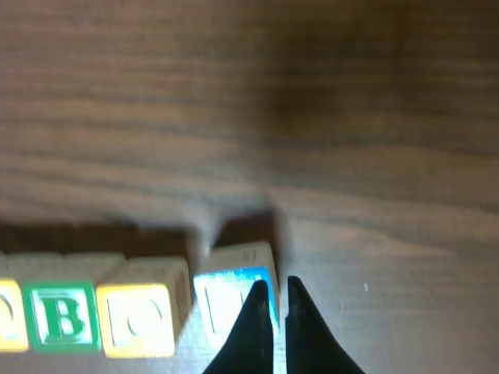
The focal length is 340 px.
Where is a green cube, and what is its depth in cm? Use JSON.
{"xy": [58, 301], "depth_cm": 13.4}
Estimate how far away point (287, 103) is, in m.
0.151
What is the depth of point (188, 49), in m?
0.148
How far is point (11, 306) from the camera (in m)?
0.135
